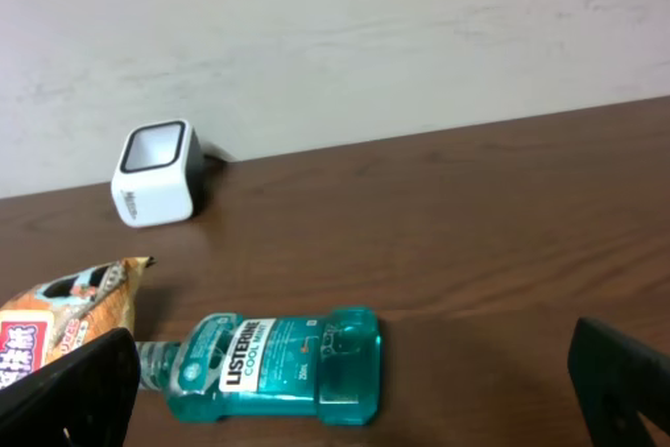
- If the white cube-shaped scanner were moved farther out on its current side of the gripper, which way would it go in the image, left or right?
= left
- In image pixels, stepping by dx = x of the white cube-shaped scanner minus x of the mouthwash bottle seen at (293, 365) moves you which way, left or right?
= left
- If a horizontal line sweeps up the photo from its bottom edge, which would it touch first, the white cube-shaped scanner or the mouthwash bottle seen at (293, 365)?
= the mouthwash bottle
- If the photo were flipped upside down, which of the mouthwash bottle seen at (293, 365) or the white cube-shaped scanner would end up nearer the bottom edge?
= the white cube-shaped scanner
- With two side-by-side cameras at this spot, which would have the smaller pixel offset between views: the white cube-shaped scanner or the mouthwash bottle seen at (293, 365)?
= the white cube-shaped scanner
